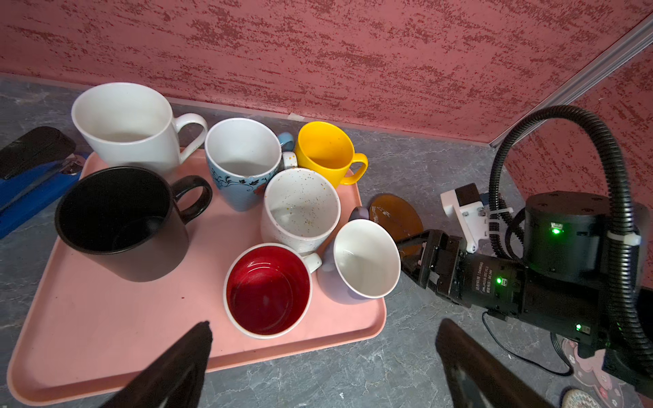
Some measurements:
Query: Tell me which of the point at x=102, y=280 and the point at x=563, y=61 is more distant from the lens.
Result: The point at x=563, y=61
Query: Distance from camera: which is greater, the salmon tray at x=105, y=318 or the point at x=307, y=86?
Result: The point at x=307, y=86
Query: How far does the point at x=285, y=312 lie from the point of view of this shot? Roughly is fine.
Result: 28 cm
Query: Distance from the salmon tray at x=105, y=318 to the point at x=563, y=61? Roughly is fine.
Result: 87 cm
